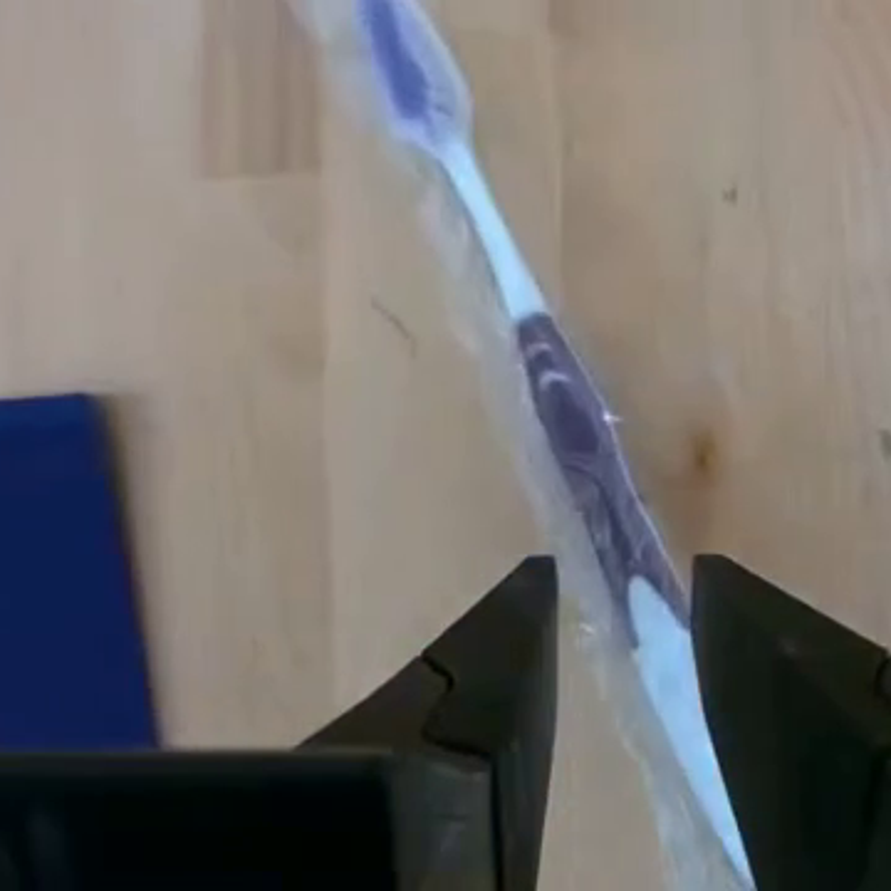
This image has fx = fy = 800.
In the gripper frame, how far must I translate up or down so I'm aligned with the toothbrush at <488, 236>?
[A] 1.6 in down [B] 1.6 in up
B
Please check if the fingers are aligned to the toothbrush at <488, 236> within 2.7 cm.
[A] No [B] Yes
A
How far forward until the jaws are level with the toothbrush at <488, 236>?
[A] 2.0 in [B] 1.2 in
A
